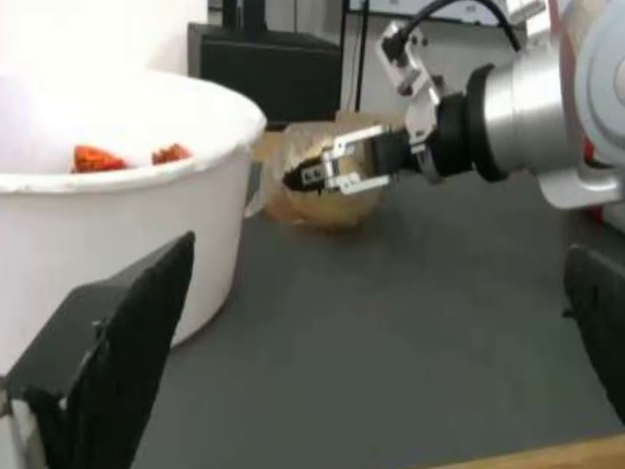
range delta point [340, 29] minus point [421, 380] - 265 centimetres
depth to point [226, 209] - 30 centimetres
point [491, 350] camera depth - 31 centimetres
